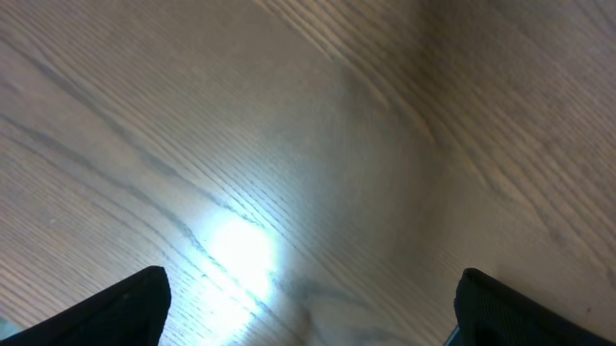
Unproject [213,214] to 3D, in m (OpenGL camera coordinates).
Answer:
(-0.104, -0.044, -0.336)

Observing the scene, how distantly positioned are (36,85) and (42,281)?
0.214 metres

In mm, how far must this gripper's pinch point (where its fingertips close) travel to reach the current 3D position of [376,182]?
248

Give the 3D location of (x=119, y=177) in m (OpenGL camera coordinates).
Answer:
(-0.203, -0.004, -0.332)

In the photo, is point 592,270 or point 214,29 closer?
point 214,29

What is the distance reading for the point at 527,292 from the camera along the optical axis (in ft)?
1.126

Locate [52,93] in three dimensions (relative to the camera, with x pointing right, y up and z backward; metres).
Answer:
(-0.269, 0.084, -0.323)

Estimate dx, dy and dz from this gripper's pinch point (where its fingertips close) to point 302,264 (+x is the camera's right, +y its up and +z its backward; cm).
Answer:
(-0.7, -6.6, -24.6)

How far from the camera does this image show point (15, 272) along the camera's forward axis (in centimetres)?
34.4

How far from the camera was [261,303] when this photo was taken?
346 mm

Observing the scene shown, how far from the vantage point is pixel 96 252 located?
34.1 centimetres

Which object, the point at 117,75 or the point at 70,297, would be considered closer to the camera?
the point at 117,75

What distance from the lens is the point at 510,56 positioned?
1.043ft

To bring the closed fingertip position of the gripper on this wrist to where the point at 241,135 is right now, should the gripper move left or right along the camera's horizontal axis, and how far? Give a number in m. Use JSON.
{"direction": "left", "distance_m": 0.071}

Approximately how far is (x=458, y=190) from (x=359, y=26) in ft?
0.658

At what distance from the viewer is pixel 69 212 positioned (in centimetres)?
33.7

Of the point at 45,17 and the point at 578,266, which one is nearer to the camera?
the point at 45,17

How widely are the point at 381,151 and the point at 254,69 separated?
0.156 metres

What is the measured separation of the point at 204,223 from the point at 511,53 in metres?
0.367

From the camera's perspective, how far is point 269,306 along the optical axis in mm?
346

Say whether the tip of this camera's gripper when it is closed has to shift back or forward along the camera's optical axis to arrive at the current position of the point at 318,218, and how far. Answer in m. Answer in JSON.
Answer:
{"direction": "forward", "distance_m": 0.241}

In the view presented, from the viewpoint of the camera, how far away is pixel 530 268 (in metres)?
0.341

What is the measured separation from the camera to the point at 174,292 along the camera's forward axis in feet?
1.133

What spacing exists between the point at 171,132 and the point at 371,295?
27.8 centimetres

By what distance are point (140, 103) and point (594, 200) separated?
494 mm
